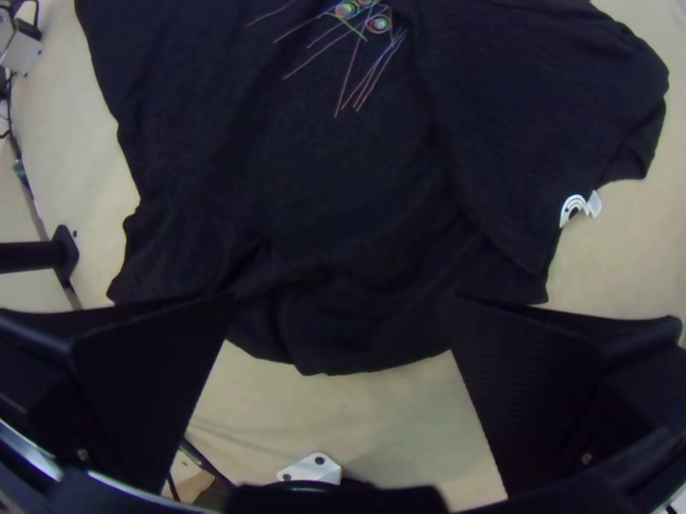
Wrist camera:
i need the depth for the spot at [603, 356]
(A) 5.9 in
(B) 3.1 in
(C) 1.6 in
C
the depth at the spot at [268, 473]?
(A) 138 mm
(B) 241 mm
B
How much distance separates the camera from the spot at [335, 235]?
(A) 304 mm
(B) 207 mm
B
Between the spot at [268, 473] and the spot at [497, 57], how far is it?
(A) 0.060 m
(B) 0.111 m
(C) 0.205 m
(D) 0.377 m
D
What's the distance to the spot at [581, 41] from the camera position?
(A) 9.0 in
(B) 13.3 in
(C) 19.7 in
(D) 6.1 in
D
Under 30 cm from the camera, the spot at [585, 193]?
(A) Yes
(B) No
A
